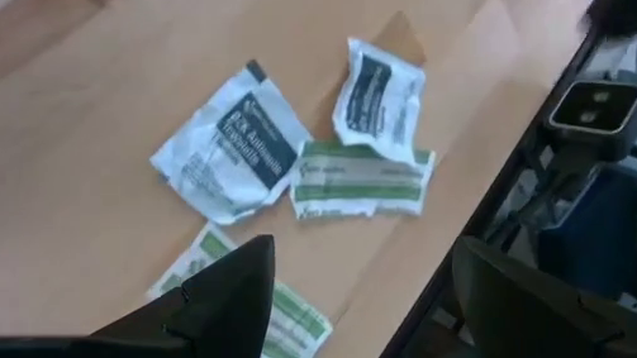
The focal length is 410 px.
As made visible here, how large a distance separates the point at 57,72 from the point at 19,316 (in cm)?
7.7

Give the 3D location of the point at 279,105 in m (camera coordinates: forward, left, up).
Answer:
(0.164, 0.016, 0.029)

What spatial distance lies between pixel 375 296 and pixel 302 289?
0.168 feet

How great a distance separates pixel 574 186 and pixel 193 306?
25.6cm

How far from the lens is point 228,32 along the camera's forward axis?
0.149 metres

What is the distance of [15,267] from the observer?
0.126 meters

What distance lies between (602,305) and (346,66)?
0.140m

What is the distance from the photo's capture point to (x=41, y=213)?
12.7 cm

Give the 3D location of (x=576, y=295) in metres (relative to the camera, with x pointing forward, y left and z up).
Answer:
(0.069, -0.044, -0.020)

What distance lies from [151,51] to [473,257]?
0.117 metres

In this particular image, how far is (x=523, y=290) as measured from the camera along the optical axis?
71 millimetres

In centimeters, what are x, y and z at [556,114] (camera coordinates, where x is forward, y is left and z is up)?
(26.7, -15.8, 4.3)

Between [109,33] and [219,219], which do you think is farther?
[219,219]

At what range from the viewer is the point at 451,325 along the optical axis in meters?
0.272

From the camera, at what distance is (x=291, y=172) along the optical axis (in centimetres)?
17.3

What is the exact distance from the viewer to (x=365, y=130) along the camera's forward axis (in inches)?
7.40

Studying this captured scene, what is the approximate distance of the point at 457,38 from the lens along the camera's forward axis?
22.1 cm

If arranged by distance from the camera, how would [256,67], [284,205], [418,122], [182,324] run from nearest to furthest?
[182,324], [256,67], [284,205], [418,122]

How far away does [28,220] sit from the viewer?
0.125 metres

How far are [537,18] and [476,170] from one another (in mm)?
107

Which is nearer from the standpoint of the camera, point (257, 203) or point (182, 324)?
point (182, 324)

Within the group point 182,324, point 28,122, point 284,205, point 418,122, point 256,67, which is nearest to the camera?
point 182,324

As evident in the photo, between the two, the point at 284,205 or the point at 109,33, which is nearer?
the point at 109,33
